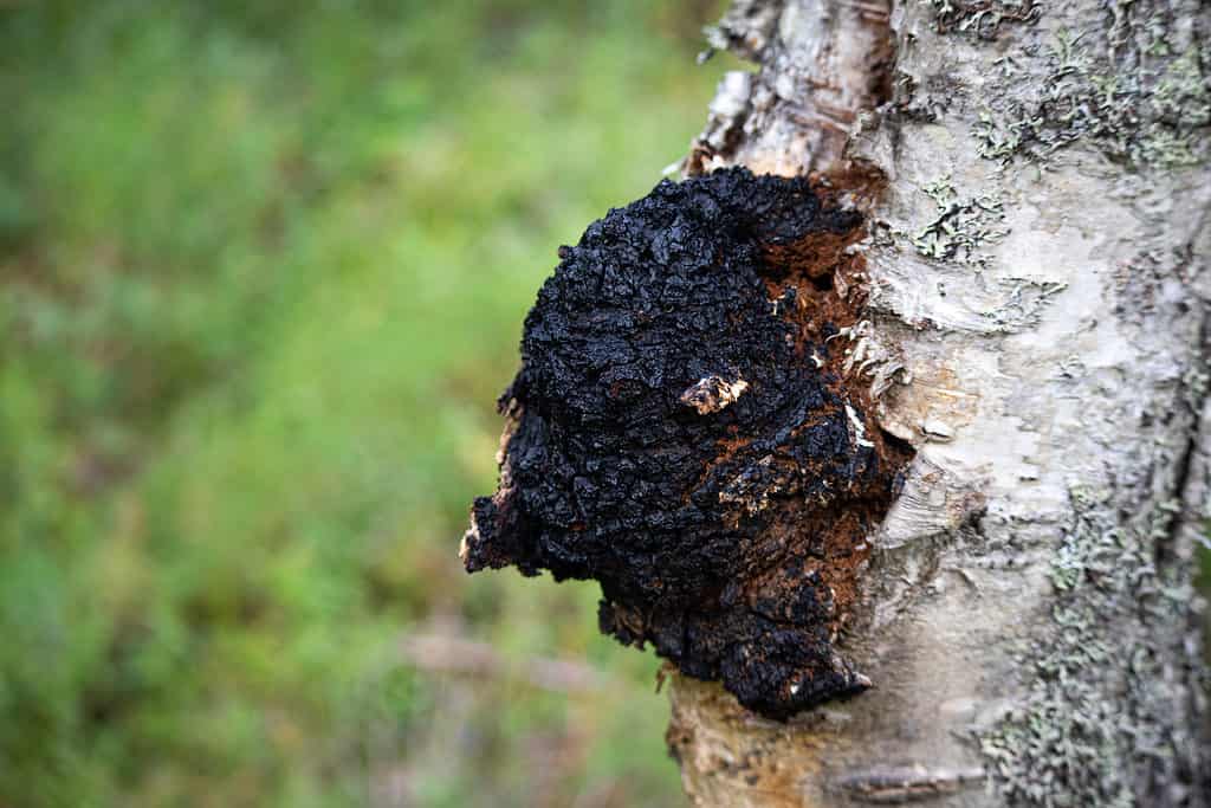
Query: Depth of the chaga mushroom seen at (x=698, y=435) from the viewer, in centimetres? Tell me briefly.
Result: About 48.8 centimeters from the camera.
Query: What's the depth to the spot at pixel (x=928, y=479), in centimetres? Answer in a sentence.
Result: I'd estimate 50.1 centimeters.
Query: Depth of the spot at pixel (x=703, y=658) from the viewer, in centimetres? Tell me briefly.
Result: 52.4 centimeters, roughly.
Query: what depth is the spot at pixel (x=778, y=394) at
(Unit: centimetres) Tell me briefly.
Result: Maybe 49.8 centimeters.
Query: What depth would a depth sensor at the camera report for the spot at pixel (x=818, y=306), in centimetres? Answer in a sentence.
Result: I'd estimate 52.1 centimeters.
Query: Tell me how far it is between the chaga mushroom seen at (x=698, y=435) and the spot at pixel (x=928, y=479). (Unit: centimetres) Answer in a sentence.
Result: They're about 9.2 centimeters apart.
